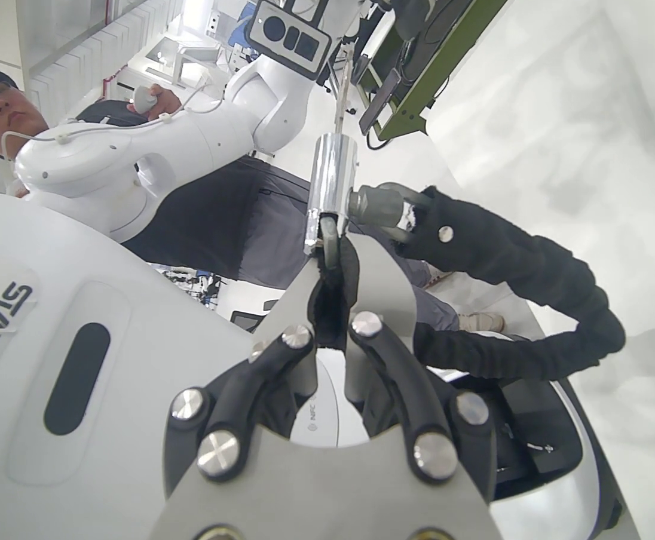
Give me the depth of the spot at pixel x=204, y=248. Round it.
Roughly 77 cm

which one is more distant the spot at pixel x=24, y=389 or the spot at pixel x=156, y=68
The spot at pixel x=156, y=68

Check the photo: how much farther is the spot at pixel x=45, y=430 than the spot at pixel x=329, y=299? Round it.
Roughly 4 cm

How far back from the lens is the spot at pixel x=170, y=458? Round it.
Roughly 6 cm

Say whether the spot at pixel x=493, y=402 is located less than 200 cm from the camera that shot this. Answer yes or no.
Yes

